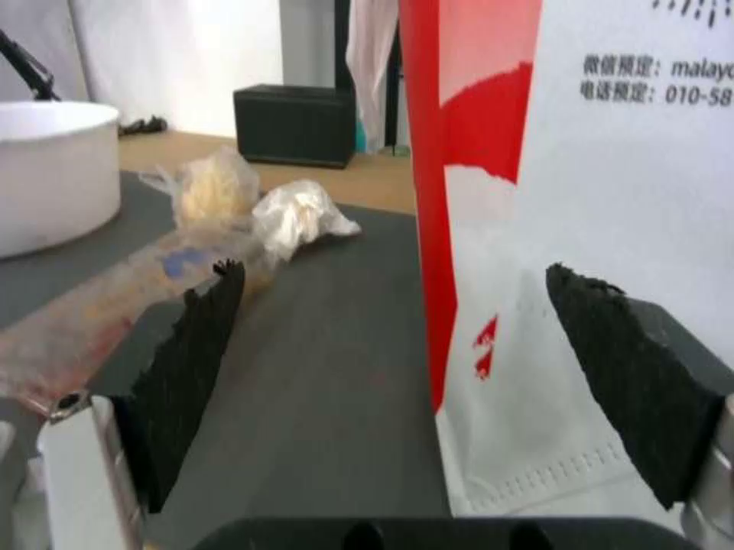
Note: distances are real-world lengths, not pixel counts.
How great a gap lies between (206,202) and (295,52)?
0.52 meters

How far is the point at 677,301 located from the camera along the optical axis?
0.13 meters

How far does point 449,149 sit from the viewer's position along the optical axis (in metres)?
0.16

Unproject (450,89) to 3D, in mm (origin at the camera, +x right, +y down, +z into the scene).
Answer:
(35, -59, 157)

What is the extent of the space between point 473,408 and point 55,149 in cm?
43.5

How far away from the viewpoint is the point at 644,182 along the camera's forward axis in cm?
12.2

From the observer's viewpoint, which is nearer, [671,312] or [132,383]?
[132,383]

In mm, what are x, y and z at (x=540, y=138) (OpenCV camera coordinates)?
(61, -37, 131)

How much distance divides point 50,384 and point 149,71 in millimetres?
870

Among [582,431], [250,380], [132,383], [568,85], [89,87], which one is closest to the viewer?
[132,383]

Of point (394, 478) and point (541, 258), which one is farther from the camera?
point (394, 478)

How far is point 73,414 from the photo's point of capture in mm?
65

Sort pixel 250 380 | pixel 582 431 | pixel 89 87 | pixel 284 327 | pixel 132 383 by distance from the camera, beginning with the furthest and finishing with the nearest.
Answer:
pixel 89 87 > pixel 284 327 > pixel 250 380 > pixel 582 431 > pixel 132 383

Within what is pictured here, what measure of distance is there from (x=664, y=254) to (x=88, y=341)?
0.988 ft

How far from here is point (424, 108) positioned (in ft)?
0.60

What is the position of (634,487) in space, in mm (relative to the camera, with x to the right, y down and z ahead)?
(110, 65, 152)

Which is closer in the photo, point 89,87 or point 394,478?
point 394,478

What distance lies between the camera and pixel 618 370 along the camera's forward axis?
0.09 m

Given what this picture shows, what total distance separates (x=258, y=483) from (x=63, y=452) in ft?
0.53

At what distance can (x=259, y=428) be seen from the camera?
233 mm

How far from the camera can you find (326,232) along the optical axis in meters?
0.44

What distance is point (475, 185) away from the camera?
0.15 metres

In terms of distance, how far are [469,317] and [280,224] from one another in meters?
0.28
